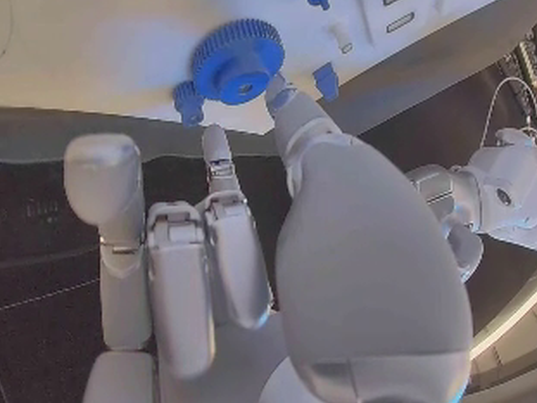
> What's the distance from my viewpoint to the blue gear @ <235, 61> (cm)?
12.4 centimeters
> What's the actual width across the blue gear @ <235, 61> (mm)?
55 millimeters
